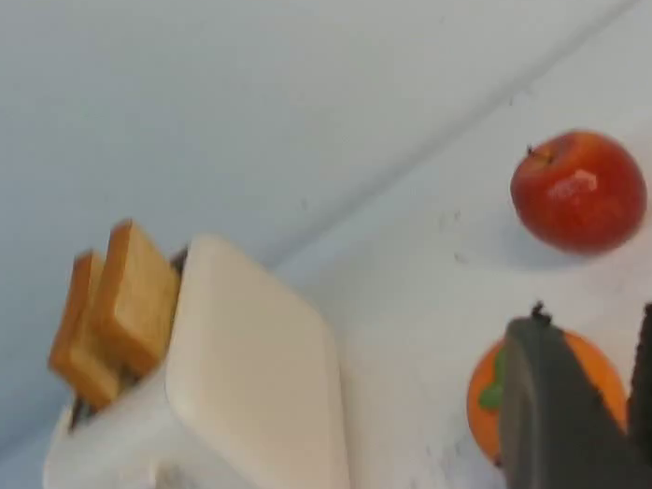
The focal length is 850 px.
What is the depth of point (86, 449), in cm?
50.1
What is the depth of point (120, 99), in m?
0.82
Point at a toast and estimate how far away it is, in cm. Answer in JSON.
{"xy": [138, 287], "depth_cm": 54.3}
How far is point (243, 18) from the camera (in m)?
0.77
